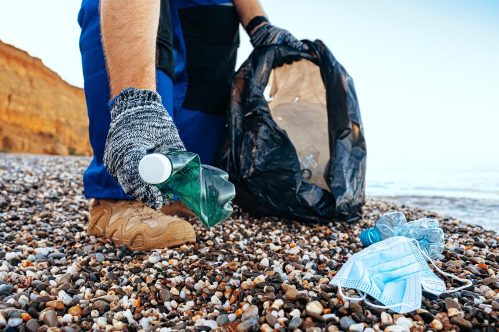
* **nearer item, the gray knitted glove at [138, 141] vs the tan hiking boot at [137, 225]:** The gray knitted glove
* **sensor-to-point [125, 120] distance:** 727 mm
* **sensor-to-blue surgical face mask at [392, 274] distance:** 718 mm
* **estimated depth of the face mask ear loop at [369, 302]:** 659 mm
